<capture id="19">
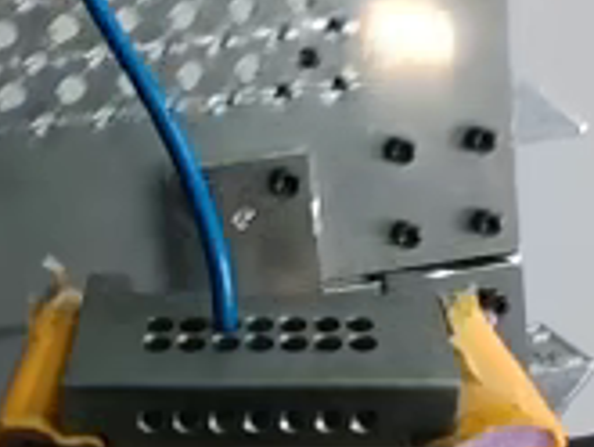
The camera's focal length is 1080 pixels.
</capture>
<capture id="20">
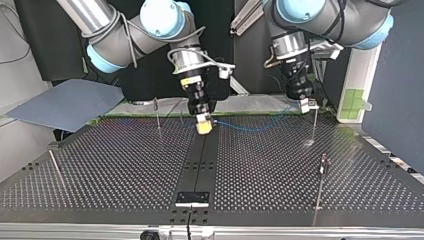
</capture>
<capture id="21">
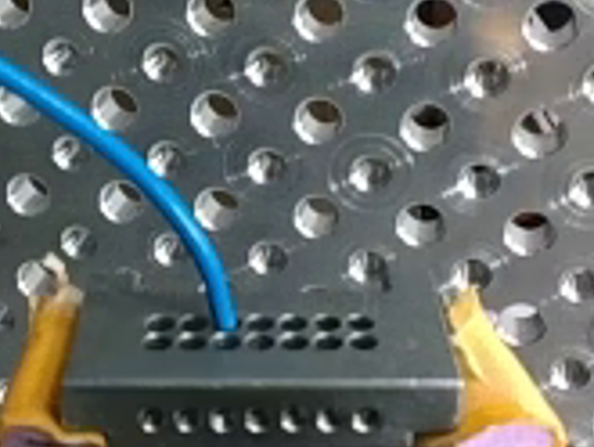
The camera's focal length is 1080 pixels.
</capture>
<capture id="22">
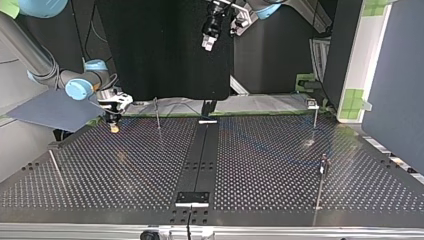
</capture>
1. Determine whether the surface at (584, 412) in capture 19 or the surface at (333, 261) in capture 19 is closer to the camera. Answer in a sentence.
The closer one is the surface at (333, 261) in capture 19.
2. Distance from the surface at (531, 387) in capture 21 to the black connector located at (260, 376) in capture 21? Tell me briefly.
Approximately 3.1 cm.
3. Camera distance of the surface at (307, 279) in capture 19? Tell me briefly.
Roughly 37.7 cm from the viewpoint.
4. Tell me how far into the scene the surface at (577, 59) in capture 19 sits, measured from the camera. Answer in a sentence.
It's roughly 42.0 cm from the lens.
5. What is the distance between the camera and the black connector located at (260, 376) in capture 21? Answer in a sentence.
Its depth is about 11.2 cm.
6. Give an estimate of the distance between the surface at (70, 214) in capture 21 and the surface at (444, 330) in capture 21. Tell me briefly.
Looks like 11.9 cm.
